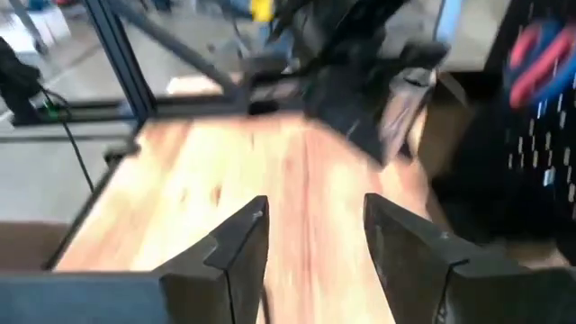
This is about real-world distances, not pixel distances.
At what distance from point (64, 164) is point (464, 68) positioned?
1944mm

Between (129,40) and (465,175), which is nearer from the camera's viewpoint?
(465,175)

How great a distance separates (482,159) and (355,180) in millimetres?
163

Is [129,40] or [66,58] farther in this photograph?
[66,58]

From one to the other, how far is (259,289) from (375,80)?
0.580 ft

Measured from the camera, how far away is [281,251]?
0.35 meters

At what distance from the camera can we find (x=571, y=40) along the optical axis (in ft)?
0.85

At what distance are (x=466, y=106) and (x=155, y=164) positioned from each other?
453 millimetres

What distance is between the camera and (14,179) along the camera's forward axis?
1544 millimetres

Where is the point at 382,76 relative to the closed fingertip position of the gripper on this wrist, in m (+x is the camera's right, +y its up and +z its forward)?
(0.060, 0.080, 0.106)

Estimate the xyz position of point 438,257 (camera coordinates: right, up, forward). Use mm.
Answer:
(32, -21, 62)

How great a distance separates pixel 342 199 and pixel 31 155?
205.1cm

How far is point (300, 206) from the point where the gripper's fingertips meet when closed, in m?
0.29

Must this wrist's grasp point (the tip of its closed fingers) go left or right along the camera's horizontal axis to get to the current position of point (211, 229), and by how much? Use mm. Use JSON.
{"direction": "left", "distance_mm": 110}

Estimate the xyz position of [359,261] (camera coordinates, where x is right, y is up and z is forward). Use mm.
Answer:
(84, -116, 334)

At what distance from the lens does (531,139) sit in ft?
1.02

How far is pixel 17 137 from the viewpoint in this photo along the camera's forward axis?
71.38 inches

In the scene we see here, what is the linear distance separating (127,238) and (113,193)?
10.2cm

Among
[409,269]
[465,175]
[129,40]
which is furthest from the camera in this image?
[129,40]

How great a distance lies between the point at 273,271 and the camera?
13.01 inches

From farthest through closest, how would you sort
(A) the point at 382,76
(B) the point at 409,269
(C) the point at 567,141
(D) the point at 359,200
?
(D) the point at 359,200
(C) the point at 567,141
(A) the point at 382,76
(B) the point at 409,269

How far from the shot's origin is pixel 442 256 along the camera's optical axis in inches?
2.43

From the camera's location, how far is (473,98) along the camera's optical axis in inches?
14.08

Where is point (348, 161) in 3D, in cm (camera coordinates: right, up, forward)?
(9.9, -0.2, 46.6)

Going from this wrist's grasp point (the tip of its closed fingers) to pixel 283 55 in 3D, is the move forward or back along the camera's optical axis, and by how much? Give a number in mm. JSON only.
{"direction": "forward", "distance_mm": 90}

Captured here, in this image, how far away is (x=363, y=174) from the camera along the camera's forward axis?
0.44 meters
